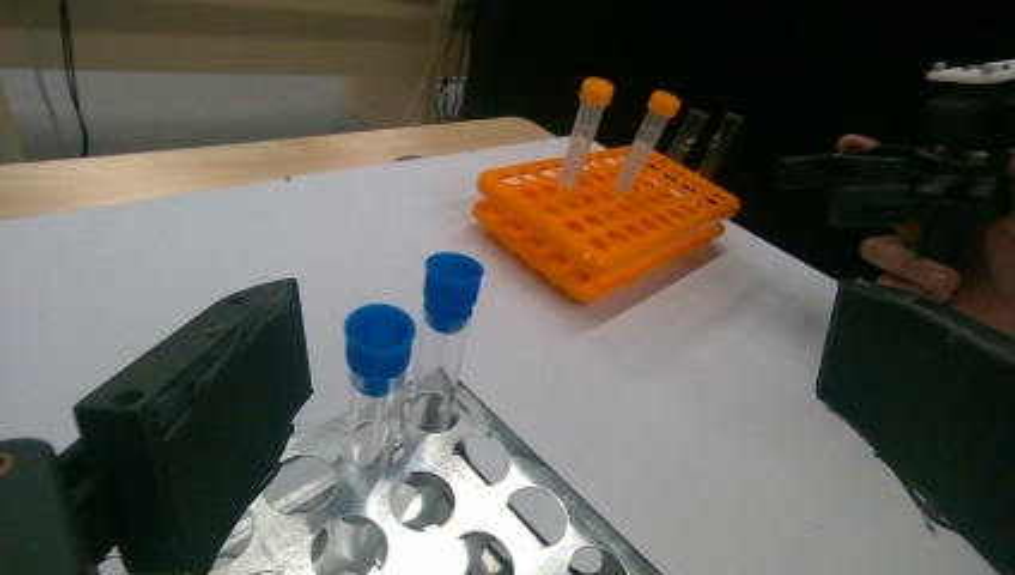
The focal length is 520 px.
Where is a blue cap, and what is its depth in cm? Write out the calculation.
Position in the image: (379, 324)
Endpoints: (380, 305), (380, 396)
Size in the image = 396 - 305 = 91 px
True size ≈ 2.2 cm
Depth = focal length * true size / size in the image = 520 * 2.2 / 91 = 12.6 cm
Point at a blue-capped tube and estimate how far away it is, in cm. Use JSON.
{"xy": [453, 269], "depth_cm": 14.7}
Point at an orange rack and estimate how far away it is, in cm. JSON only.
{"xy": [594, 233], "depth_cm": 36.0}
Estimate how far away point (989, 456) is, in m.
0.065
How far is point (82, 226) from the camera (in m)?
0.301
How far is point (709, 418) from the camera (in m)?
0.315
